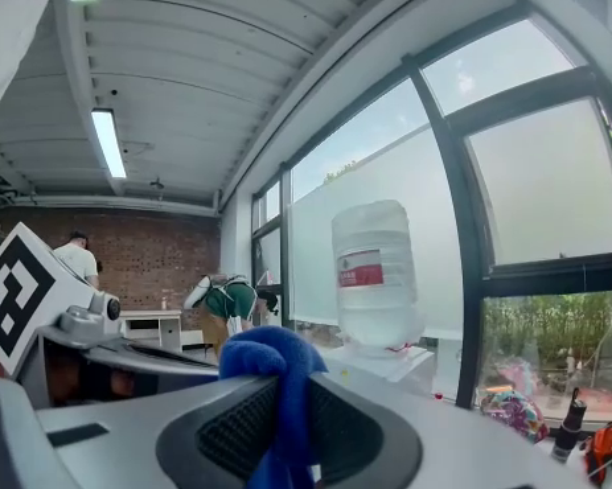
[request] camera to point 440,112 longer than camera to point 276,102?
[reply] No
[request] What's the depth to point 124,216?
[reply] The camera is 9.1 ft from point 124,216.
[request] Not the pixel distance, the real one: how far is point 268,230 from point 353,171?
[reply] approx 4.6 ft
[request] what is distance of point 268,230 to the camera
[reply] Approximately 8.6 ft.
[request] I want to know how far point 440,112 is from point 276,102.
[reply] Just about 4.9 ft.
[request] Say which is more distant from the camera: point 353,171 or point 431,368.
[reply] It would be point 353,171.
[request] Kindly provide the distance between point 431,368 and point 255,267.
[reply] About 8.6 ft.
